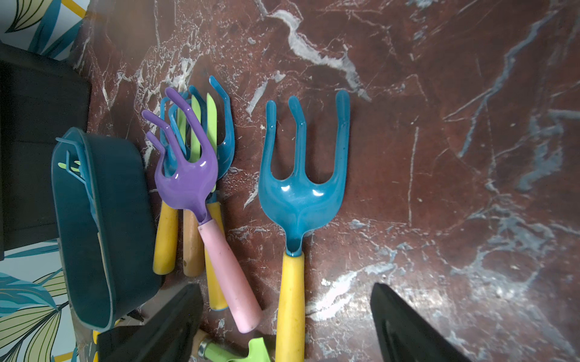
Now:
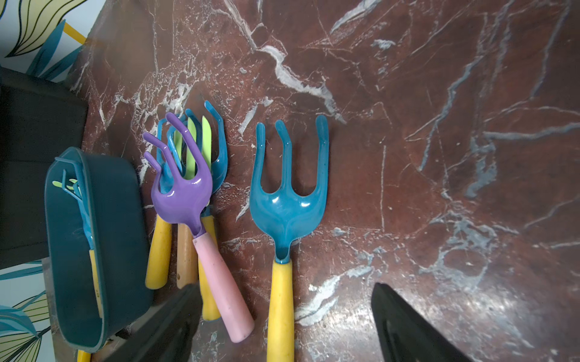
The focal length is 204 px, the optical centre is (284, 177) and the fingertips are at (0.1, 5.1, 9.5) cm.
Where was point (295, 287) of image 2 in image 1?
[307, 281]
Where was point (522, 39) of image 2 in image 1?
out of view
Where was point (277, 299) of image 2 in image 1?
[288, 293]
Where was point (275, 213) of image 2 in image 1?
[286, 201]
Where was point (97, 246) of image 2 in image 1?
[102, 230]
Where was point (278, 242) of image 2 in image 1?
[289, 233]
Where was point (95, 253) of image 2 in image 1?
[101, 237]
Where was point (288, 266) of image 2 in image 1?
[299, 259]
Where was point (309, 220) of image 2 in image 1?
[324, 211]
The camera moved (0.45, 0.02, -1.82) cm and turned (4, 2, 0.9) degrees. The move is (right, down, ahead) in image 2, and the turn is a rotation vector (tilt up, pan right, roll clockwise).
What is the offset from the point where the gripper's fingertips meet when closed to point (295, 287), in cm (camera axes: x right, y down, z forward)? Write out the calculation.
Match in image 1: (307, 281)
Lens distortion: small
Without the rotation = (307, 281) rotated by (-4, -2, -0.9) degrees = (302, 299)
Shift in y = 299 - 287 = 12 px
Pixels from centre = 299 - 177 = 122 px
Depth = (focal length * move down - pixels from centre * move ahead) / shift = (204 * 0.02 - 122 * (-1.82)) / 12 = (4.08 - (-222.04)) / 12 = 226.12 / 12 = 18.8 cm
Right of the camera: about 1.0 cm
Down from the camera: about 9.5 cm
From the fingertips = (right, down, depth) - fingertips = (1.0, 9.5, 18.8) - (0.1, 5.1, 9.5) = (0.9, 4.4, 9.3) cm
Between the fingers? no
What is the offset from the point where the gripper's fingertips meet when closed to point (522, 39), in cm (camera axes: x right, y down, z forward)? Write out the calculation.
Match in image 1: out of view, so can't triangulate
Depth: about 12.0 cm
Right of the camera: about 14.0 cm
Down from the camera: about -7.6 cm
From the fingertips = (right, down, depth) - fingertips = (14.0, -7.6, 12.0) - (0.1, 5.1, 9.5) = (13.9, -12.7, 2.5) cm
Between the fingers? no
